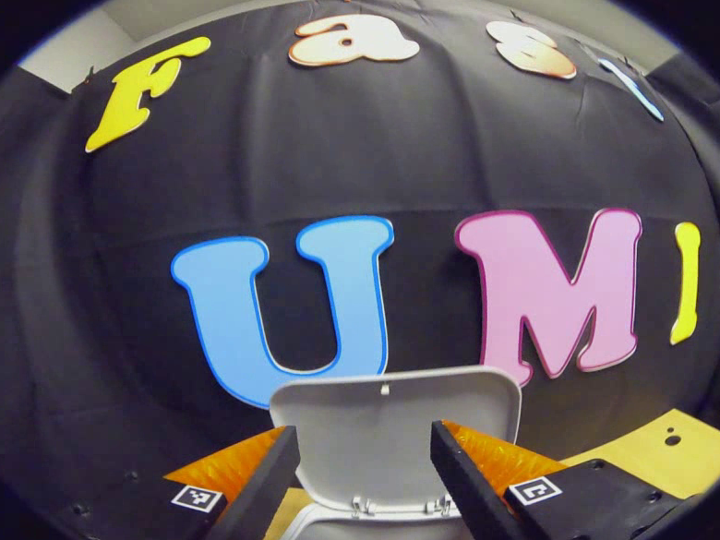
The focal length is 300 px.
Where along the depth axis is pixel [503, 180], counting from the camera?

Its depth is about 366 mm.

Which is closer to the camera if you compare pixel [412, 426] and pixel [560, 255]?

Going with pixel [412, 426].

How far do you reckon pixel [412, 426] is from pixel [560, 255]?

My estimate is 355 mm.

Pixel [503, 180] from pixel [572, 296], distance?

roughly 222 mm

I need to know: is pixel [259, 133] over 670 mm from the camera? Return a boolean.

False

distance camera pixel [237, 205]

It's roughly 387 mm from the lens.

Where along the depth axis is pixel [194, 203], counting from the camera?

Roughly 389 mm from the viewpoint.

